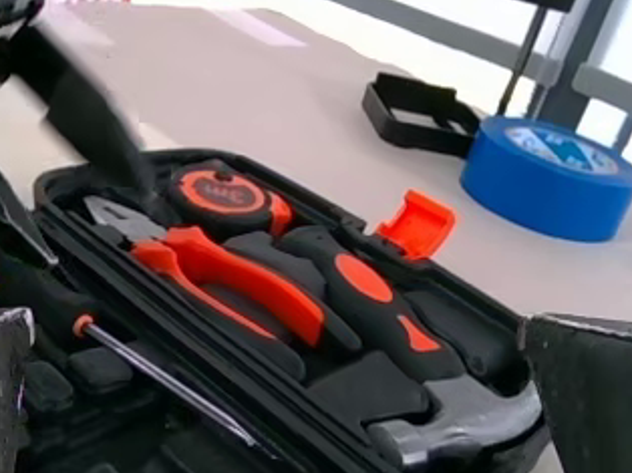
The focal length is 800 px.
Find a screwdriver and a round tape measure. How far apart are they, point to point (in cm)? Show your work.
Screwdriver: at (63, 310), depth ≈ 28.7 cm
Round tape measure: at (542, 176), depth ≈ 52.9 cm
Offset across the image ≈ 28.1 cm
Depth offset = 52.9 - 28.7 = 24.2 cm
Straight-line distance = √(offset across the image² + depth offset²) = √(28.1² + 24.2²) = 37.1 cm
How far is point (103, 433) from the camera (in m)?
0.25
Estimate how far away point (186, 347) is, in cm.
28.1
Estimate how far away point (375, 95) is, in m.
0.66
